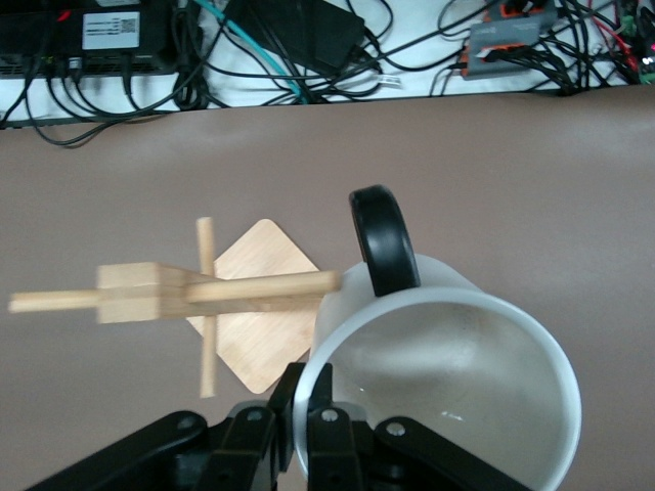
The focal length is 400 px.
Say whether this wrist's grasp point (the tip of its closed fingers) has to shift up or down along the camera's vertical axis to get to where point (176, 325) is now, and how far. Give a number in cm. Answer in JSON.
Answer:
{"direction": "down", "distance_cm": 3.4}

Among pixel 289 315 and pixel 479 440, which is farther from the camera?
pixel 289 315

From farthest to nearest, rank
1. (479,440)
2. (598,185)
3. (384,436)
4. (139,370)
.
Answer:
(598,185)
(139,370)
(479,440)
(384,436)

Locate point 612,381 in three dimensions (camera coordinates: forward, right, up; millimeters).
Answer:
(487, 349, -163)

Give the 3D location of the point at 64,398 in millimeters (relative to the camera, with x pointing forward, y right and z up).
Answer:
(485, -328, -184)

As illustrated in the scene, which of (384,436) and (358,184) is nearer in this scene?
(384,436)

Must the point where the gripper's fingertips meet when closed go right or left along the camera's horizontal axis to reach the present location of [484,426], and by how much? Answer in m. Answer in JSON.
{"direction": "right", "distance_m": 0.077}

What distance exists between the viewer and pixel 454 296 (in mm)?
124

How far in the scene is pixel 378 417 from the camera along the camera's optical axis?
0.643 feet

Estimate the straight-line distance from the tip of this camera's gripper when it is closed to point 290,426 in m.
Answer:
0.037

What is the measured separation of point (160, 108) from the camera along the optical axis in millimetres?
540

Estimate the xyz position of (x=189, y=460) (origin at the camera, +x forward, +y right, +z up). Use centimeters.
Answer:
(10.5, -3.7, -5.6)

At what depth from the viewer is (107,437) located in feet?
1.569

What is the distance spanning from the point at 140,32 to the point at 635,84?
0.675 metres

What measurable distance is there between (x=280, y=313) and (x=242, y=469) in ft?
1.341

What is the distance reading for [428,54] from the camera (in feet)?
1.820

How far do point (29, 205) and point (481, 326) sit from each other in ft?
1.930

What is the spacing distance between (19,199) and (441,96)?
0.588m

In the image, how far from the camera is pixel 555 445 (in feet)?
0.448

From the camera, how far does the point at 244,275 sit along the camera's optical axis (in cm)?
50.1

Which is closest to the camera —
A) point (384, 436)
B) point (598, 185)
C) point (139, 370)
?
point (384, 436)

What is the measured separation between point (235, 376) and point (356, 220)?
40.9cm

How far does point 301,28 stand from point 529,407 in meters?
0.537

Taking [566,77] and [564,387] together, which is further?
[566,77]

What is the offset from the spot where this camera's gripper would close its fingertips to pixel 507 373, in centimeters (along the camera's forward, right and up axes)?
(0.4, 8.6, 0.9)

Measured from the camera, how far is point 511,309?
4.91 inches

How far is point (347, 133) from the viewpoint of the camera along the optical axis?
0.536m
